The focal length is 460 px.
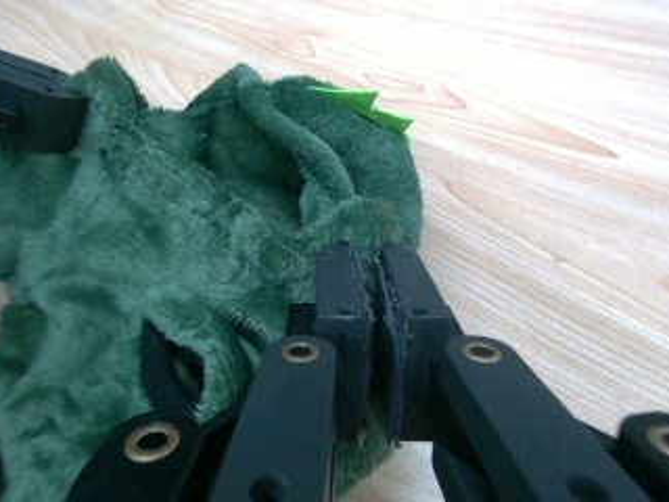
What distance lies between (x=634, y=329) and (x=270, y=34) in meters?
0.259

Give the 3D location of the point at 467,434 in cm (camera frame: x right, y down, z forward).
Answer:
(1.8, 2.4, 6.1)

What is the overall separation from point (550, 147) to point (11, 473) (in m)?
0.233

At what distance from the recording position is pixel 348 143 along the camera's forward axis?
0.139 m

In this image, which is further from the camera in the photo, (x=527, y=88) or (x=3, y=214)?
(x=527, y=88)

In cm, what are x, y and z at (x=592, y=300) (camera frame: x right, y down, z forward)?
(9.4, 1.8, 16.7)

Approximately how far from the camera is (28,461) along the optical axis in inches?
4.79

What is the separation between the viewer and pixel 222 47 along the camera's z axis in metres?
0.292

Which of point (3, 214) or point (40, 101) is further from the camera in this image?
point (3, 214)

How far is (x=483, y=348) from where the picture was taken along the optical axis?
7.3 centimetres

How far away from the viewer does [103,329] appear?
0.489ft

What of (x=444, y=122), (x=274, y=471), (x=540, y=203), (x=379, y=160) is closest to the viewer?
(x=274, y=471)

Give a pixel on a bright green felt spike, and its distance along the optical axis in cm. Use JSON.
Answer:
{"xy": [362, 103], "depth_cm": 15.4}

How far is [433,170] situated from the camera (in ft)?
0.691

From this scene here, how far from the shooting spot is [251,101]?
14.4 centimetres

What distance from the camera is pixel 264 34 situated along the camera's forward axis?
294 millimetres

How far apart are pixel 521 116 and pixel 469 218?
0.068 meters

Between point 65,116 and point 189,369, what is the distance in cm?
9.4
